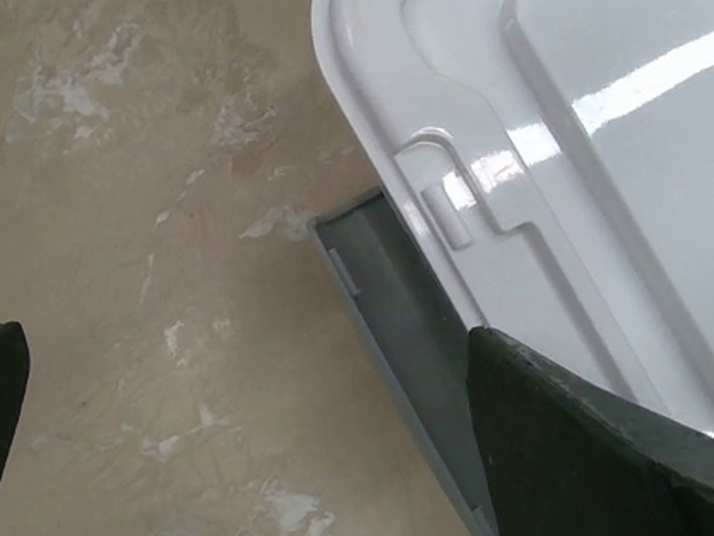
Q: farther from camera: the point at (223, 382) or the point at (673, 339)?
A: The point at (223, 382)
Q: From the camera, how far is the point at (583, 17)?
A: Approx. 163 mm
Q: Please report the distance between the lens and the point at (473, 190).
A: Approx. 162 mm
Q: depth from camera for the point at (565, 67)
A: Approx. 163 mm
